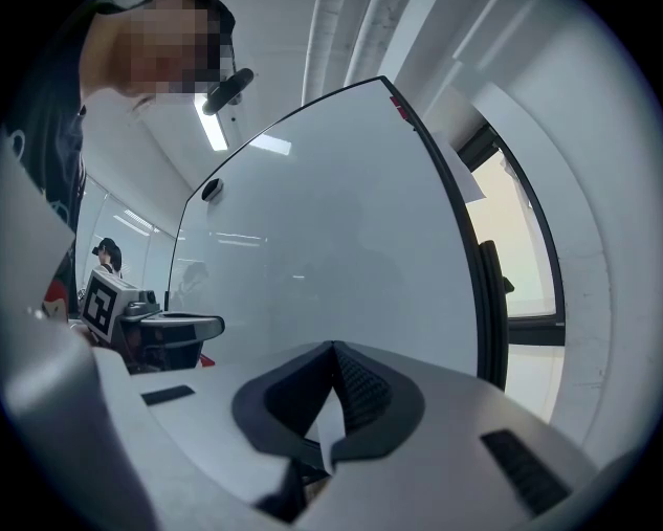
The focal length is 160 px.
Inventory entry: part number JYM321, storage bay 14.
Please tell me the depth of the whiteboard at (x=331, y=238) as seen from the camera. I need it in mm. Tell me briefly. I'd estimate 258 millimetres.
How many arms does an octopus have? An octopus has eight arms.
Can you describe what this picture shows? A wide-angle view from a gripper shows a large shiny white panel in a pale room, with a person leaning in at the upper left, another person in a dark cap further back, and a window on the right.
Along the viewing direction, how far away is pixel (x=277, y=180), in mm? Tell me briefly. 357 millimetres, roughly.
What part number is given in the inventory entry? JYM321
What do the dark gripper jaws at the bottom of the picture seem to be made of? They look like they are made of black plastic or rubber.
